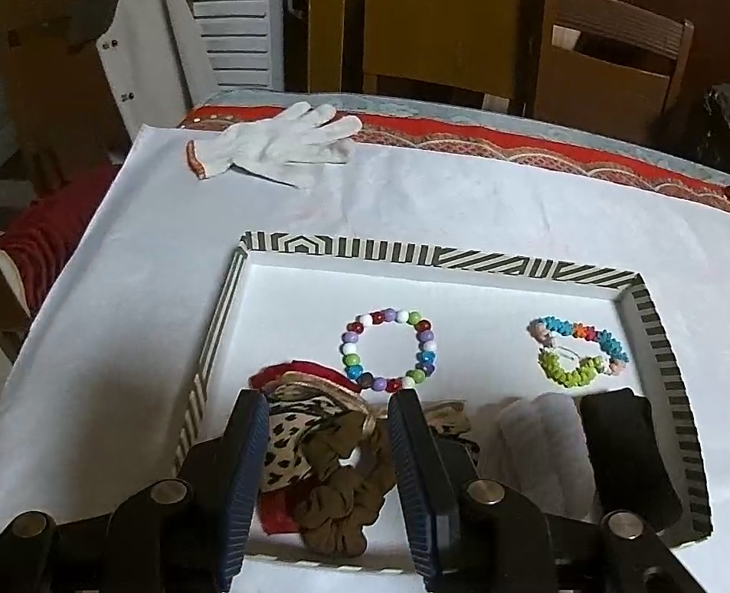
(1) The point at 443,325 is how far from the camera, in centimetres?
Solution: 34.7 cm.
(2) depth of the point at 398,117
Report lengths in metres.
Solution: 0.554 m or so.
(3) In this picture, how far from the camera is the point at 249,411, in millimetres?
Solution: Approximately 105 mm.
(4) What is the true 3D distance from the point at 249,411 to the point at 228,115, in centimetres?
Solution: 51.1 cm or so.
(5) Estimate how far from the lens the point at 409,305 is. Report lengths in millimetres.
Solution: The point at 409,305 sits about 356 mm away.
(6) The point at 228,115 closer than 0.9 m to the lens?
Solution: Yes
